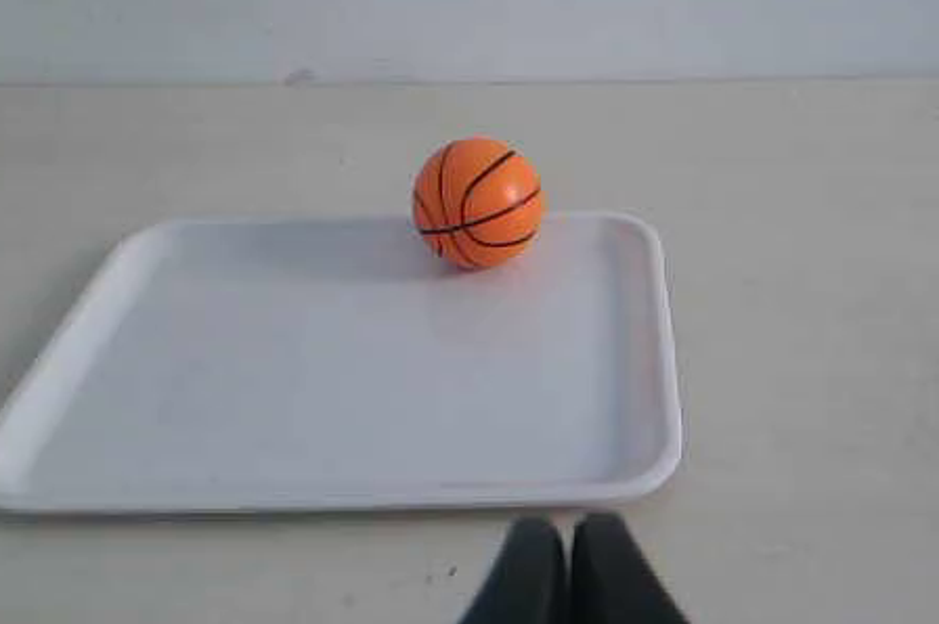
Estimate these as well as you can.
Operator: L/R offset to the orange ball seen at x=476, y=202 from the tips, in cm? Leave out the unit. Use signs: + is right.
Robot: -3.7
Operator: The white tray seen at x=321, y=403 left of the gripper?
Robot: Yes.
Operator: Find the depth of the orange ball seen at x=476, y=202. Answer in cm. Leave out the unit.
Robot: 44.7
